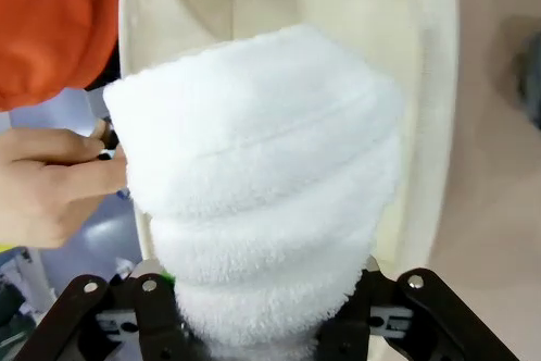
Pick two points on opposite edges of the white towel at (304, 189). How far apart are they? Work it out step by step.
Physical span: about 6.7 cm
Opposite edges: (151, 232), (400, 163)
Apparent span = sqrt((400 - 151)^2 + (232 - 163)^2) = 258 px
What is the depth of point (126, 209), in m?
2.095
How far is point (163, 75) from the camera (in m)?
0.086
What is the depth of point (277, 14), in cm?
35.1
